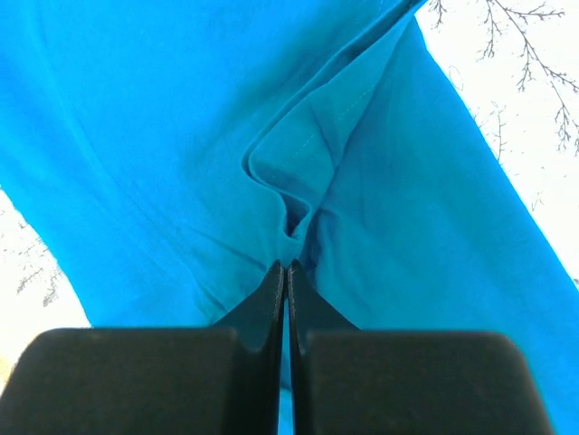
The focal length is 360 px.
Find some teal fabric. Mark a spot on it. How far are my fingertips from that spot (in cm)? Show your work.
Where the fingertips would meet: pixel (286, 267), depth ≈ 14.9 cm
Teal fabric: pixel (190, 144), depth ≈ 16.8 cm
Forward = object depth - fingertip depth = 16.8 - 14.9 = 1.9 cm
Right of the fingertips ≈ -4.6 cm
Down from the fingertips ≈ -5.6 cm
Distance = √(forward² + right² + down²) = √(1.9² + (-4.6)² + (-5.6)²) = 7.5 cm
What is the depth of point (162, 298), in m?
0.18
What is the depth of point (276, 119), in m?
0.16
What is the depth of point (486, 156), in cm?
14.7
